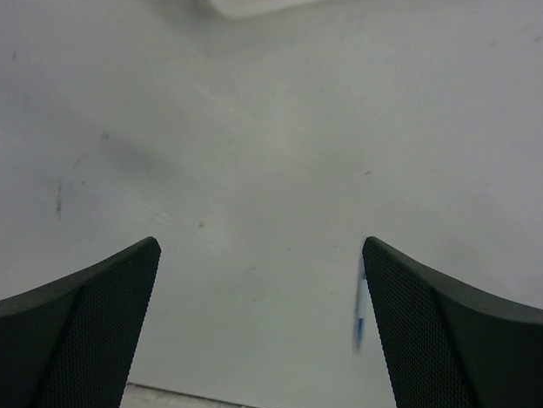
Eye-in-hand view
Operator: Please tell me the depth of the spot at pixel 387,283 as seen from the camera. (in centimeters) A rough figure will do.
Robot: Around 12 centimeters
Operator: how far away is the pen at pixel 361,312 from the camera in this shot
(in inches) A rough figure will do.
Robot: Around 15 inches
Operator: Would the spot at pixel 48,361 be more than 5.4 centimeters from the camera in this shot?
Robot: Yes
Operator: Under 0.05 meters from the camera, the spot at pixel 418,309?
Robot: No
